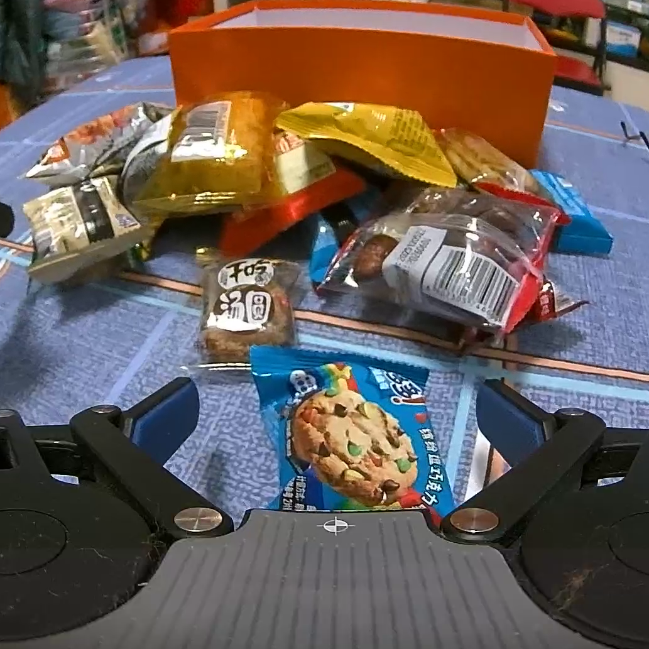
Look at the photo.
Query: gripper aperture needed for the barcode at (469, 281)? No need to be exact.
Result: 3cm
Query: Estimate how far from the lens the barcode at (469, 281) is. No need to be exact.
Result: 18cm
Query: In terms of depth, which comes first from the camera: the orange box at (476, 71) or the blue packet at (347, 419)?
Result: the blue packet
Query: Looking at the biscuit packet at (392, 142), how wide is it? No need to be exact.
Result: 3cm
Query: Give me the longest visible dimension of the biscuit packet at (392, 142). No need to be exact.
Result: 9cm
